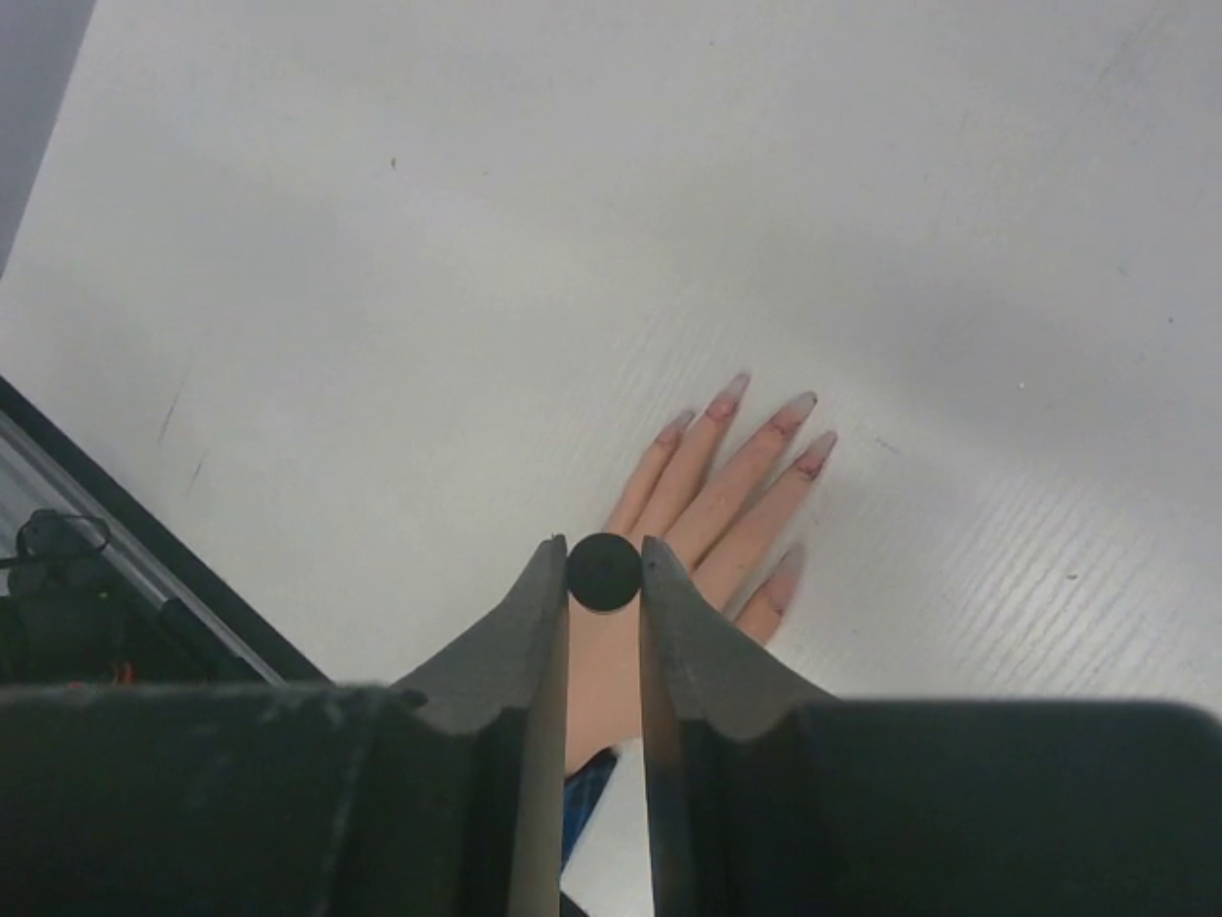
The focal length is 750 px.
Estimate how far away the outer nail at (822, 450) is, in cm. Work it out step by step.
True size ≈ 2.3 cm
Endpoints: (801, 473), (837, 436)
Size in the image = √((837 - 801)² + (473 - 436)²) = 52 px
Depth = focal length · true size / size in the image = 750 · 2.3 / 52 = 33.2 cm
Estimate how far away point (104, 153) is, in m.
0.50
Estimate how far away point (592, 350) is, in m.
0.36
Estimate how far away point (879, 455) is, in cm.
31.0
